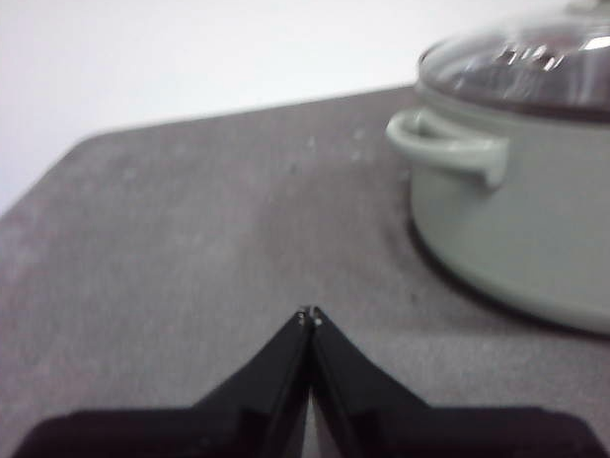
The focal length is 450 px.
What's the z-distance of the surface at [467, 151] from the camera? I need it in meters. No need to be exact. About 0.22 m.
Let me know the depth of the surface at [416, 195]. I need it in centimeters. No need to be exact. About 33 cm.
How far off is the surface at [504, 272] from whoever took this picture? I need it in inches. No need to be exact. About 10 in.
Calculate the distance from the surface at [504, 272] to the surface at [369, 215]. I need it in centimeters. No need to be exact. About 17 cm.
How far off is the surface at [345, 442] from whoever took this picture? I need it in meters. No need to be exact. About 0.08 m.
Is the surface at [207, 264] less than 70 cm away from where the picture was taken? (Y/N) Y.
